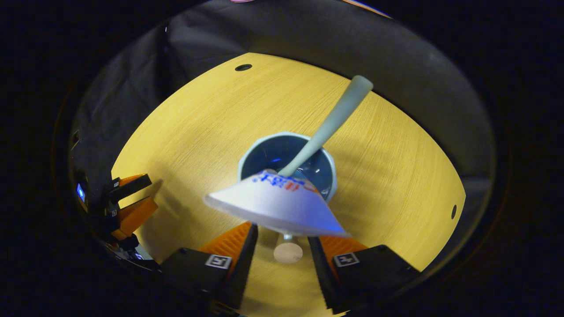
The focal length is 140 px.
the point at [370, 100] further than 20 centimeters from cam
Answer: yes
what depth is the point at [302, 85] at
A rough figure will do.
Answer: around 28 centimeters
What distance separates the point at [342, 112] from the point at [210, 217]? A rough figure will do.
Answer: around 23 centimeters
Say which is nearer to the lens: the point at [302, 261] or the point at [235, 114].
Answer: the point at [302, 261]
